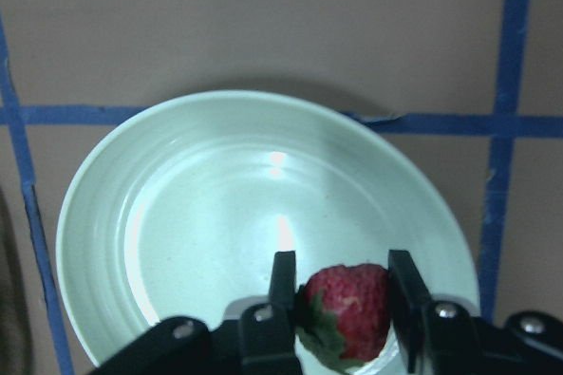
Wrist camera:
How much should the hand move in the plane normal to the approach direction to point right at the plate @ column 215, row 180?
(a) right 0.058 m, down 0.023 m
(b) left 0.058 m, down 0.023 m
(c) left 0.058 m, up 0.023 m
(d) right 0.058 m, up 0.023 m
c

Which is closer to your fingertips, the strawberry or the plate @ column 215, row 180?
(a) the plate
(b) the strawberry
b

